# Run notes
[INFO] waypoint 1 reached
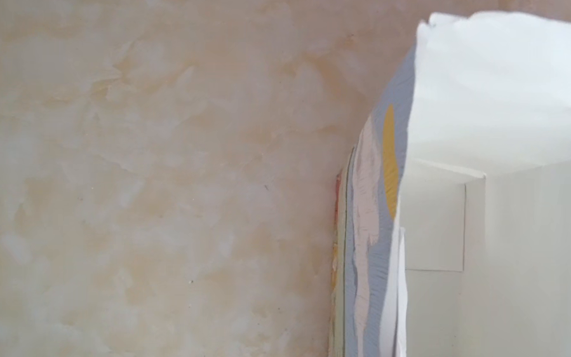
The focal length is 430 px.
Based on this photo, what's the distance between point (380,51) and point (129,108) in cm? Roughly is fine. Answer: 21
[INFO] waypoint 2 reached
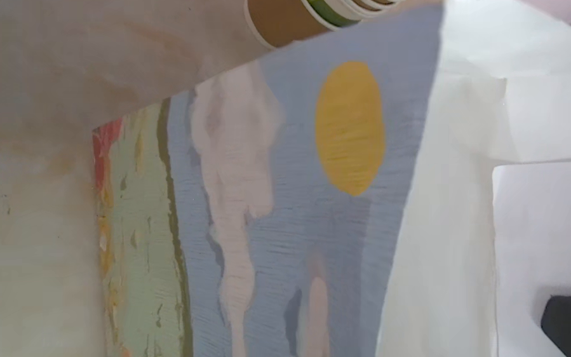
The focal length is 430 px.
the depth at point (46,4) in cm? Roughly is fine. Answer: 32
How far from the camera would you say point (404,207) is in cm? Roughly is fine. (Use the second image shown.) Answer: 9
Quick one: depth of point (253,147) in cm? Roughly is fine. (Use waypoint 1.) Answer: 36
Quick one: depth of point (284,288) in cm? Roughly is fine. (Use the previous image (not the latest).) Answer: 34
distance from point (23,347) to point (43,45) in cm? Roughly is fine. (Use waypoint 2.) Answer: 18
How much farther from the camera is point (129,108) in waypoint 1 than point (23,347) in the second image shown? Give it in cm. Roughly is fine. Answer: 8
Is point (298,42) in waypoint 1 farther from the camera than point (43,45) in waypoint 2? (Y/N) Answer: Y
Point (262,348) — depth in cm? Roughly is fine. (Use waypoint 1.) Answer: 34
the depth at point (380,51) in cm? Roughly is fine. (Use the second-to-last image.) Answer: 36
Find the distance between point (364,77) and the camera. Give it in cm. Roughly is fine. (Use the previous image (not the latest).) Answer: 36
